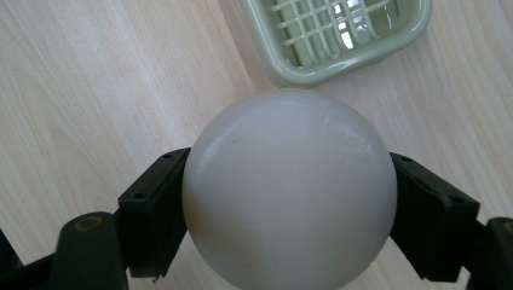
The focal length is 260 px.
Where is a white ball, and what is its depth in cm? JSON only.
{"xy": [290, 190], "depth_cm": 7.1}
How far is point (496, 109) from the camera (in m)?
0.166
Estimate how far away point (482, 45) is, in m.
0.160
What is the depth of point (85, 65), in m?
0.165
